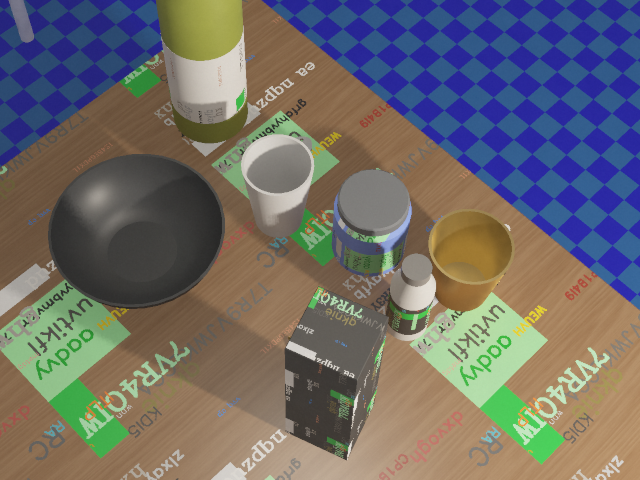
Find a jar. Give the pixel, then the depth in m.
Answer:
[371, 222], 1.195 m

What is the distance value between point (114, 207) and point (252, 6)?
0.33 metres

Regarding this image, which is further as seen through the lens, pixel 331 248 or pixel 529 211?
pixel 529 211

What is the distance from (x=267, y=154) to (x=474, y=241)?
241mm

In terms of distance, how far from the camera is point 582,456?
3.890 ft

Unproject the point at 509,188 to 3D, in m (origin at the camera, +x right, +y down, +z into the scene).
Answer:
(0.371, -0.101, 2.289)

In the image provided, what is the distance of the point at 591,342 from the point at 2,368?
2.038ft

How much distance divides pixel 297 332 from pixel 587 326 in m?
0.39

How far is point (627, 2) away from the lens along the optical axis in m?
2.52

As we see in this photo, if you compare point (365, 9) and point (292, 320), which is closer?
point (292, 320)

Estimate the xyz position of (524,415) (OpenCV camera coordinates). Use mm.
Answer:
(211, 181, 1206)

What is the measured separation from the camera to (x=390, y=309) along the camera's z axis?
1.21 metres

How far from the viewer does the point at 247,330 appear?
124.6 centimetres

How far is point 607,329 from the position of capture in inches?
49.42

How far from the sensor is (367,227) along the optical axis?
1.19m

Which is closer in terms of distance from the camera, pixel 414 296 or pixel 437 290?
pixel 414 296

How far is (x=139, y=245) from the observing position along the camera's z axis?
1288 millimetres

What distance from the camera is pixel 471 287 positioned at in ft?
3.88

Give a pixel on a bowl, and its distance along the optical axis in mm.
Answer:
(136,231), 1297 mm
